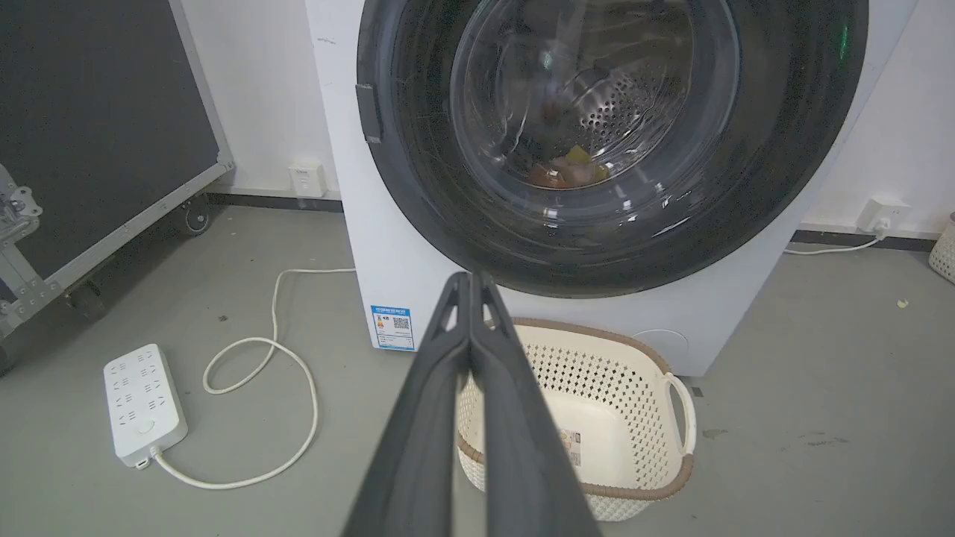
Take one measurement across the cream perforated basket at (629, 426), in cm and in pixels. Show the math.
Actual size ≈ 24.8 cm
Opposite edges: (588, 328), (660, 499)
Size in pixels = √((660 − 588)² + (499 − 328)²) = 186 px
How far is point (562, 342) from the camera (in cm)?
59.8
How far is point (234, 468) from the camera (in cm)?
54.8
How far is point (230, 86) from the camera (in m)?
1.003
